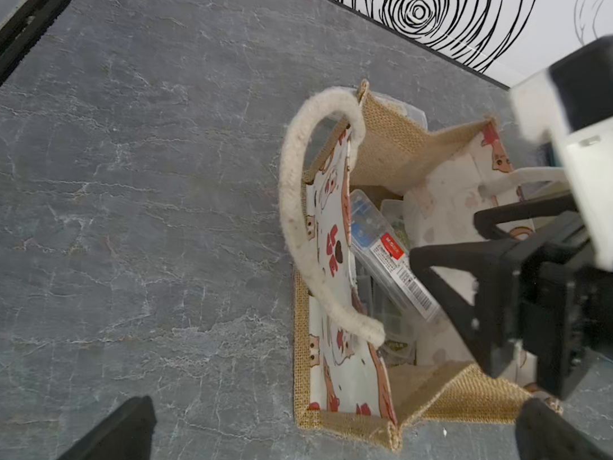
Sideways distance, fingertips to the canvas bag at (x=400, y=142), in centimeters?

5.2 centimetres right

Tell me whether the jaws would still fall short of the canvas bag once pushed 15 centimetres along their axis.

Yes

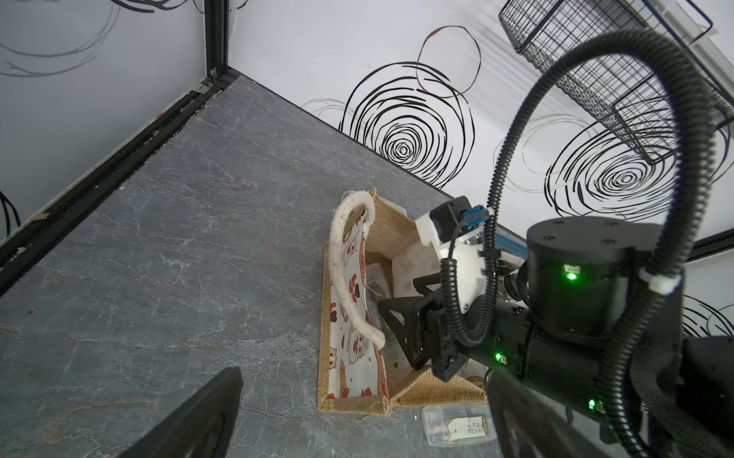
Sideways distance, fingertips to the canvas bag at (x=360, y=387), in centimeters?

0.4 centimetres left

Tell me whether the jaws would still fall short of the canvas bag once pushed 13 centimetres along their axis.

No

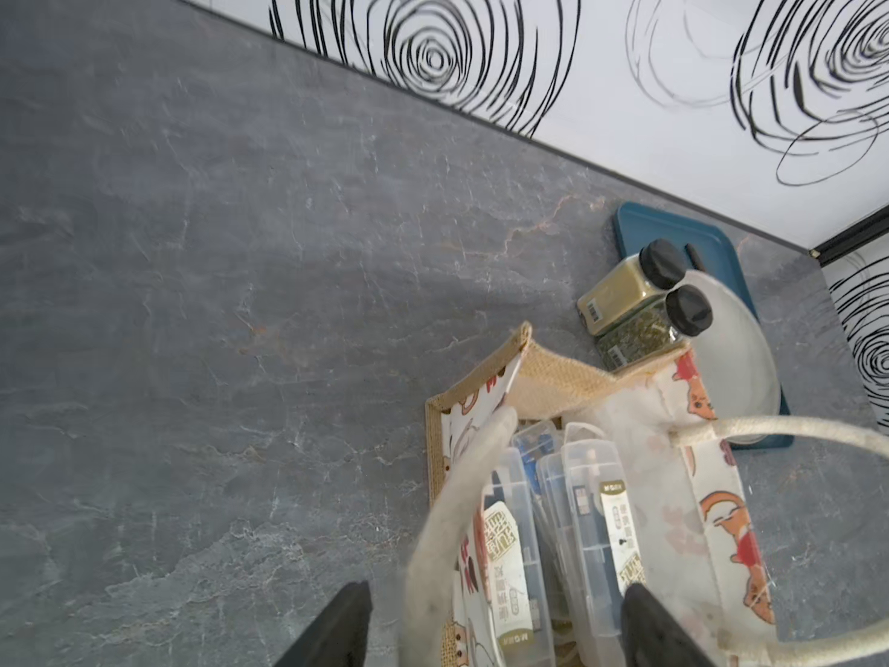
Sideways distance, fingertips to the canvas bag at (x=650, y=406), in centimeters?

10.3 centimetres right

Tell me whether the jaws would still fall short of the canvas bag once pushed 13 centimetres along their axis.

Yes

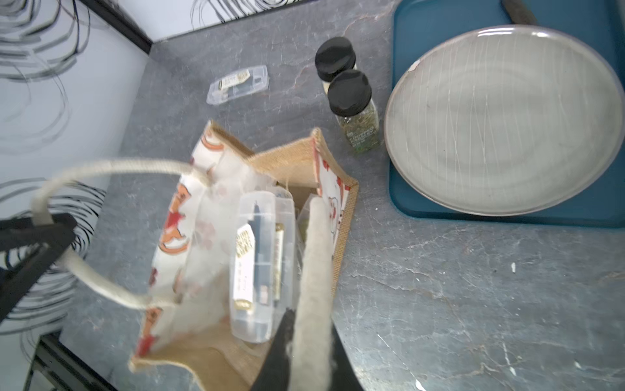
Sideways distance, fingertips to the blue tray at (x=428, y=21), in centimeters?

16.8 centimetres right

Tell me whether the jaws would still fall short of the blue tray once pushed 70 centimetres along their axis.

No

